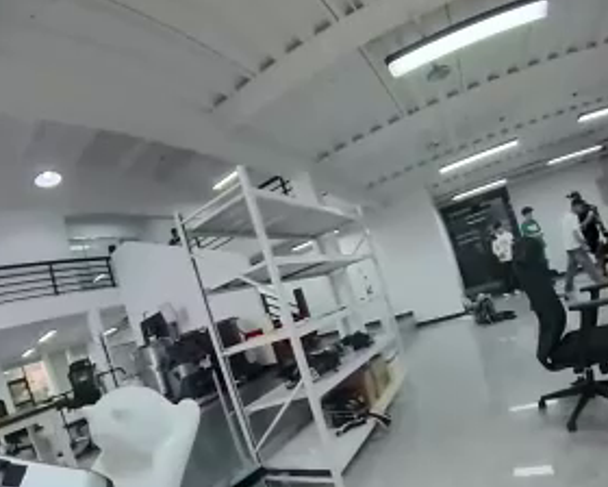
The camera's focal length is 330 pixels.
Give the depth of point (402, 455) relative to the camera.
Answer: 1.72 m
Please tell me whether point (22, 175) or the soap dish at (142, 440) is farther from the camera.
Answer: point (22, 175)
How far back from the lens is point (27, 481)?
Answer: 0.13 m
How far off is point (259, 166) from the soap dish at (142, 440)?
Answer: 3.18 m
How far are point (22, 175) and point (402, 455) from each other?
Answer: 7.41 m
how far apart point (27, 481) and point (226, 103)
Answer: 2.70 m
